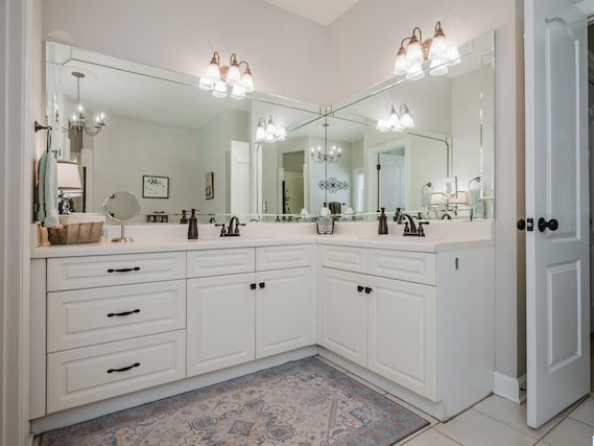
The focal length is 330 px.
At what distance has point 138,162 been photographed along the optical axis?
2.22 m

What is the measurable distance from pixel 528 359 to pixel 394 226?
1190mm

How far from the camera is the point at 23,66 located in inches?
49.0

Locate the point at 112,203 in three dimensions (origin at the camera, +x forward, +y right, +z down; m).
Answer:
(2.11, -1.19, -0.13)

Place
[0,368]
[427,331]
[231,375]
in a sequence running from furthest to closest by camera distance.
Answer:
[231,375] > [427,331] > [0,368]

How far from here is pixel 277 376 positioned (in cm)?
211

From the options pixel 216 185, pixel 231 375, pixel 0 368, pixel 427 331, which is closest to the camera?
pixel 0 368

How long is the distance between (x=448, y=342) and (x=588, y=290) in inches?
37.0

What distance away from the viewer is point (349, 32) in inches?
117

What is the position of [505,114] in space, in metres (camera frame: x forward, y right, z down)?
(1.94, 1.18, -0.62)

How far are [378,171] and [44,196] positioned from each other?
225 centimetres

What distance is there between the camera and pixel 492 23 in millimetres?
1994

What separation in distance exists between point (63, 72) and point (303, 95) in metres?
1.85

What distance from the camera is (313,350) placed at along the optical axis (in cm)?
246

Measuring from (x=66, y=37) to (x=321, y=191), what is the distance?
2158mm

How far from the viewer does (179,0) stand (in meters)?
2.37

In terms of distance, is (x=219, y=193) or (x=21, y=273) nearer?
(x=21, y=273)

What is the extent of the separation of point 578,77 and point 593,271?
1804 millimetres

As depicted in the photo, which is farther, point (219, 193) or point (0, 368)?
point (219, 193)

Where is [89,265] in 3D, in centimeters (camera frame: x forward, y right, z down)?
(160, -102, 21)

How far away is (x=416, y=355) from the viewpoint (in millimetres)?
1731

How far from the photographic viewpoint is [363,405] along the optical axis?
1796mm
